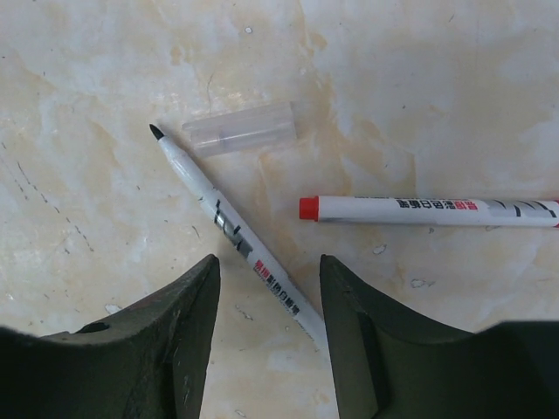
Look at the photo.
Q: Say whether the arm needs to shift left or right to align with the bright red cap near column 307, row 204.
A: right
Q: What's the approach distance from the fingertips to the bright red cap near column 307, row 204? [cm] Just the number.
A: 0.9
